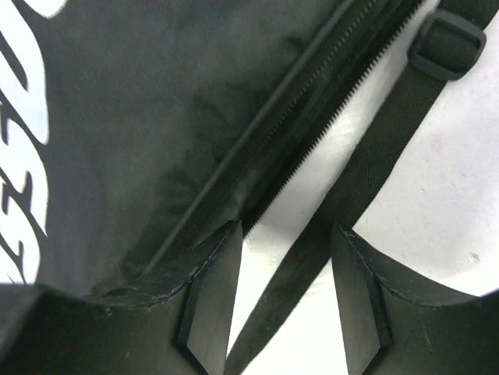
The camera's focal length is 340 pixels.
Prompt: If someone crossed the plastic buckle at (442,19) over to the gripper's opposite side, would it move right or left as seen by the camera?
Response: Left.

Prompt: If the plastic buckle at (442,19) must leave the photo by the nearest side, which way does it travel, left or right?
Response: Right.

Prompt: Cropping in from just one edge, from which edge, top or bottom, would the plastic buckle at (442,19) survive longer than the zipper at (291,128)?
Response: Bottom.

